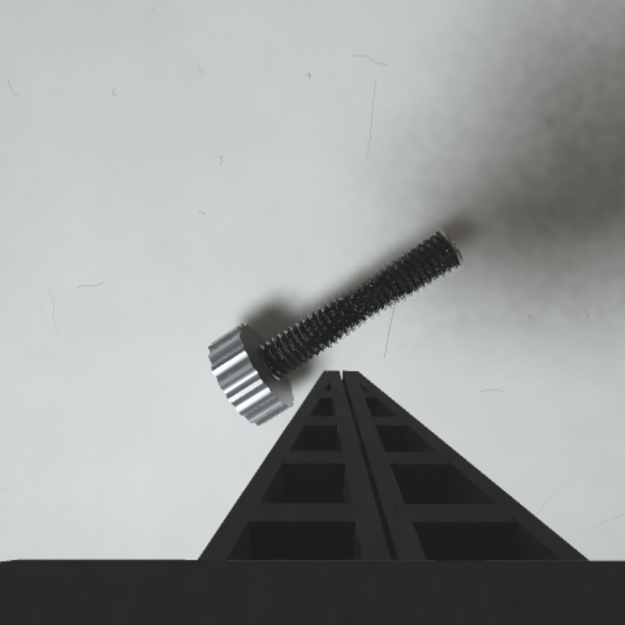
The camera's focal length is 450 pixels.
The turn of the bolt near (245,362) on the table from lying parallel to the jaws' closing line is 34°.
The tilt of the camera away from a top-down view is 7°.
